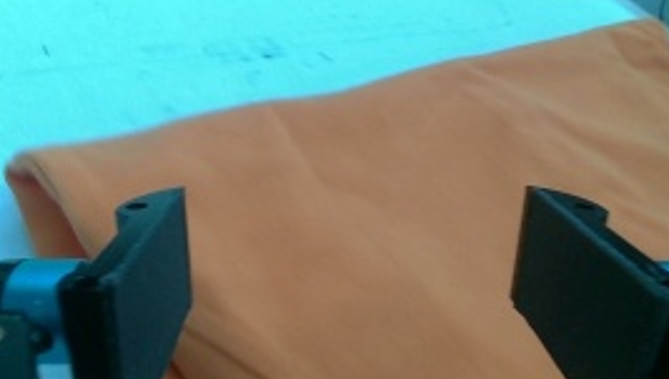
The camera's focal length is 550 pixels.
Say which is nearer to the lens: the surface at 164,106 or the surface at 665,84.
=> the surface at 164,106
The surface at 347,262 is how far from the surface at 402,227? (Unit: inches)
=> 1.3 in
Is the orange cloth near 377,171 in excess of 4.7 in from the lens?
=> yes
